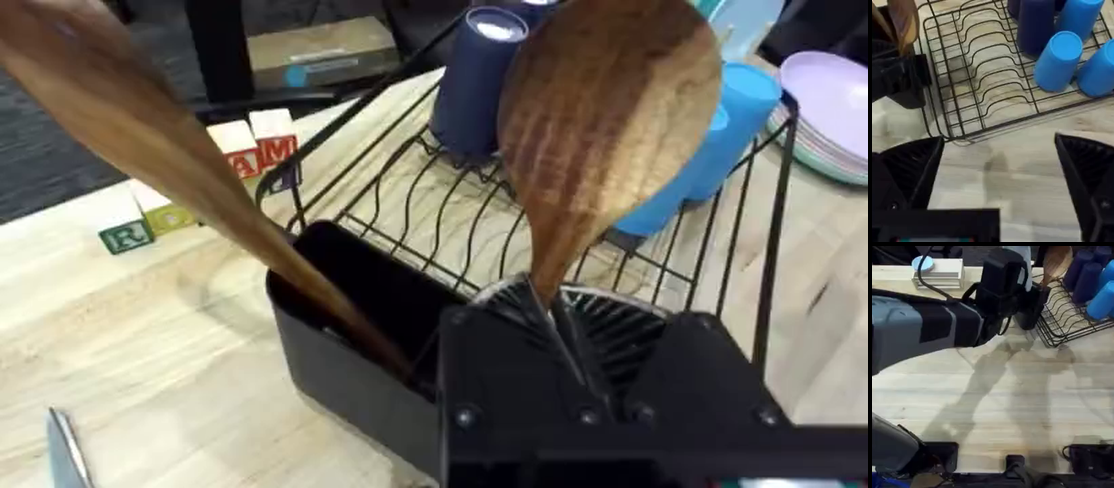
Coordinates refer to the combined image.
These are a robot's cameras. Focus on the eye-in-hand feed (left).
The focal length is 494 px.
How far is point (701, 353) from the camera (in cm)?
14.4
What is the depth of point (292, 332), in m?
0.221
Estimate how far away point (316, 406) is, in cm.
31.4
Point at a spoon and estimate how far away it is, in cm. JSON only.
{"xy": [611, 122], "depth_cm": 17.5}
